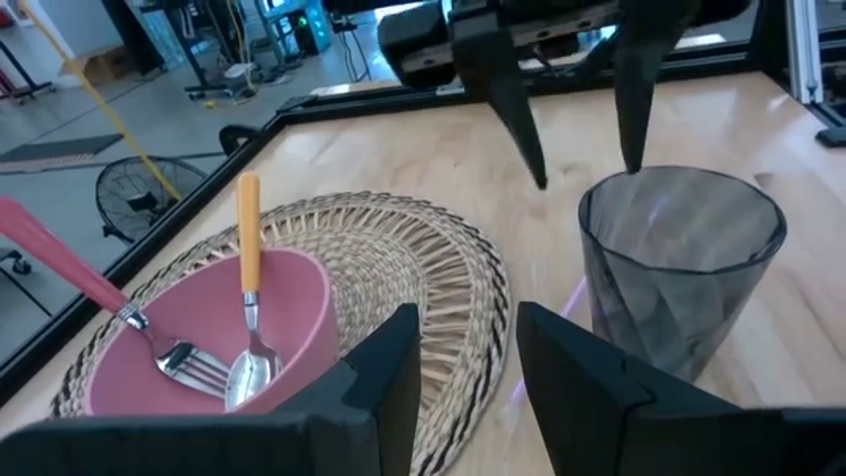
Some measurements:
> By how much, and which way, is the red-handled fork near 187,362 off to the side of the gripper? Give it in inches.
Left by 7.0 in
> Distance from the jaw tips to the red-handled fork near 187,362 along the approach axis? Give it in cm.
Approximately 15.4 cm
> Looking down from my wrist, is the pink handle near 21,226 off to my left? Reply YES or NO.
YES
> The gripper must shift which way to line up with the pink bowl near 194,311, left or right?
Left
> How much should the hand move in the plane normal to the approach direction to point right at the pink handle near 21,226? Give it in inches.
Left by 10.0 in; down by 0.9 in
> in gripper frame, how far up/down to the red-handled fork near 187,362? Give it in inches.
Down by 5.0 in
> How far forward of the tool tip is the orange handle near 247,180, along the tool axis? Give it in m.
Approximately 0.231 m
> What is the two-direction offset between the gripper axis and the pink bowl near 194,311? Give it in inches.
Left by 7.2 in; down by 4.0 in
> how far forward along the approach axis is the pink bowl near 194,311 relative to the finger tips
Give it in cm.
Approximately 18.1 cm
